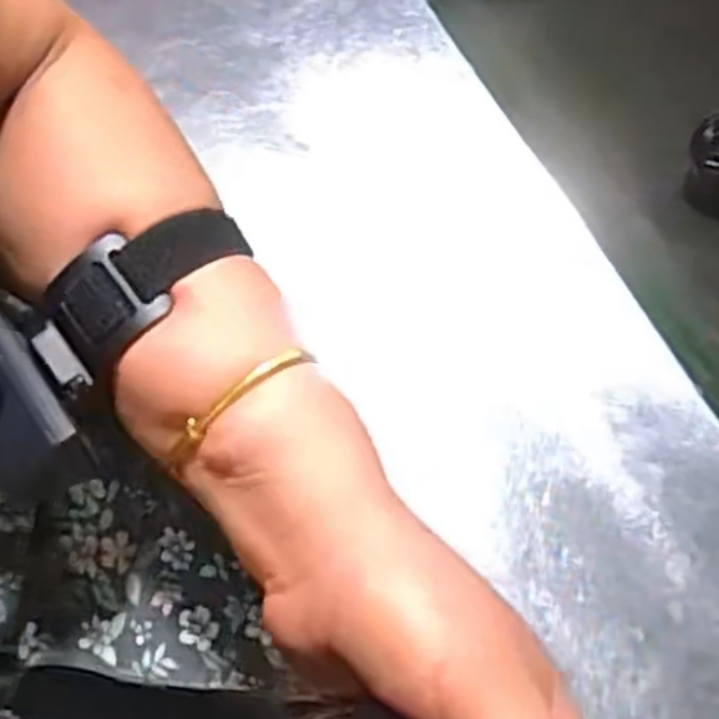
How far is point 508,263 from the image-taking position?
1.671 ft

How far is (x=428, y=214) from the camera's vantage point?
524 mm

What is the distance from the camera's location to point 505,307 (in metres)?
0.501

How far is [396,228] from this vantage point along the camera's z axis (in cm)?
52.0

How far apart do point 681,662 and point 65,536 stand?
29.7 cm

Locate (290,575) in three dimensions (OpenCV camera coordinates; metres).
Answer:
(-0.019, 0.061, 0.280)

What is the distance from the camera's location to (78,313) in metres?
0.295

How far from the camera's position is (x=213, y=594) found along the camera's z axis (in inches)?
15.97

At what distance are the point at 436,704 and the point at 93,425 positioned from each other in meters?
0.242

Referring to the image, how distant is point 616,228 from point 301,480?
34.7 centimetres

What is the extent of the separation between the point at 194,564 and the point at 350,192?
0.233m

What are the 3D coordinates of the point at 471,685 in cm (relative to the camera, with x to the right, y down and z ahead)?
(2.9, 7.9, 24.0)

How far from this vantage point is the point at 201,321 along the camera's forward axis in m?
0.292

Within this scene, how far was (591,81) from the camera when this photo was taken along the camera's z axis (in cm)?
67.1

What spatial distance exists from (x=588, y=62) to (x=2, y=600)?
1.790 ft

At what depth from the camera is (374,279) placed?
20.26 inches

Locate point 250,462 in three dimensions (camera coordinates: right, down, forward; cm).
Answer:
(-3.2, 2.9, 28.1)
